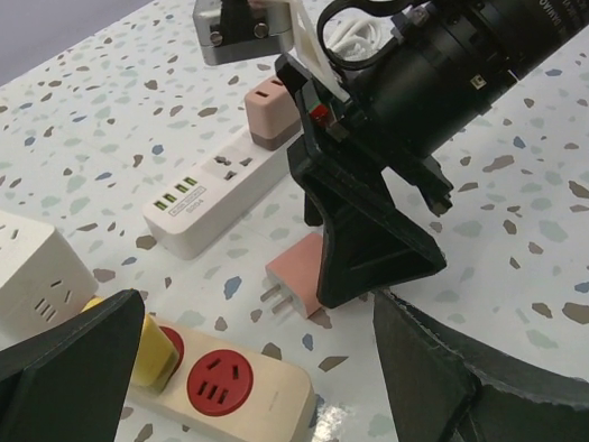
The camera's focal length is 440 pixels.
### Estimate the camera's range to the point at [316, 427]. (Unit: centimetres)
Maybe 24.1 centimetres.

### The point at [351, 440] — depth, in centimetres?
It's 23.5 centimetres away.

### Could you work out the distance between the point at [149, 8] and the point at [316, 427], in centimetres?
~65.9 centimetres

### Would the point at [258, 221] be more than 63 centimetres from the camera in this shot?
no

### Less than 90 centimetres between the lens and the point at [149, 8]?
yes

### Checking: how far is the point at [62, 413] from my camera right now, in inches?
Roughly 3.5 inches from the viewpoint.

